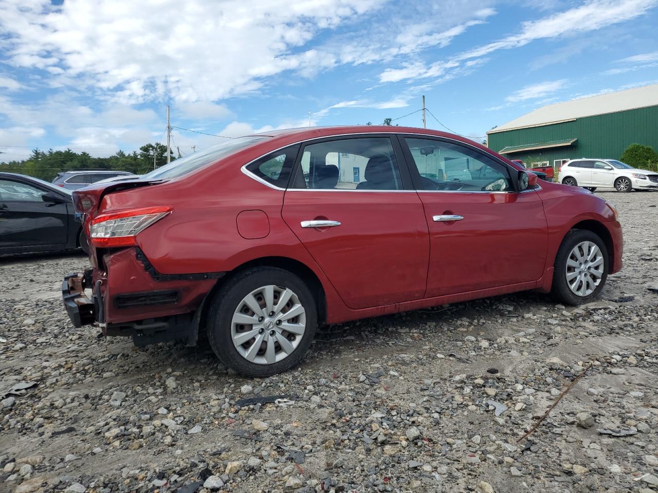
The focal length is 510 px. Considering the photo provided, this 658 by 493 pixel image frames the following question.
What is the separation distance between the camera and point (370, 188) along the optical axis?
372 cm

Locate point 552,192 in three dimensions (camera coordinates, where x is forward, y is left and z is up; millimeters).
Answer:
(4609, -2028, 487)

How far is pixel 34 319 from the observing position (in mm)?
4883

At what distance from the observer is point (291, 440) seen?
2.64m

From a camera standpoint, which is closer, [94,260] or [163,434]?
[163,434]

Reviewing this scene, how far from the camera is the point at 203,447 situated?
8.52 feet

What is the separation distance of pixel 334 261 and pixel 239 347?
84 centimetres

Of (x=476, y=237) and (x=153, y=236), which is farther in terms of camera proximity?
(x=476, y=237)

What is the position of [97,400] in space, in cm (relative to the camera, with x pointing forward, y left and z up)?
(314, 143, -95)

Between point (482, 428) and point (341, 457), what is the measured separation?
80cm

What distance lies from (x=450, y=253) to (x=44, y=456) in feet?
9.57

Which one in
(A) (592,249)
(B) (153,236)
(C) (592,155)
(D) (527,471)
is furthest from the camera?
(C) (592,155)

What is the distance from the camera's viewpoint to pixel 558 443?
2561mm

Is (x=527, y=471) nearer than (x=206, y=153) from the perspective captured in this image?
Yes

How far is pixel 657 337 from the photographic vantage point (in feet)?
12.9

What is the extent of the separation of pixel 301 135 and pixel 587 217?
2.88 meters

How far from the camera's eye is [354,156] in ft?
12.4

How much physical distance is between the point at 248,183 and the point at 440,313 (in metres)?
2.31

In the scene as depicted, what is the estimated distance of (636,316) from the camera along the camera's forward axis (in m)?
4.45

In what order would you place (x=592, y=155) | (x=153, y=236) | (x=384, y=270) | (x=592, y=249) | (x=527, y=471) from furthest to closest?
(x=592, y=155)
(x=592, y=249)
(x=384, y=270)
(x=153, y=236)
(x=527, y=471)

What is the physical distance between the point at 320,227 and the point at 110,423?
1.71 m

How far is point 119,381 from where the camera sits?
134 inches

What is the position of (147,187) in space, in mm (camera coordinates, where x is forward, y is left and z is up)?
(3082, 1098, 360)
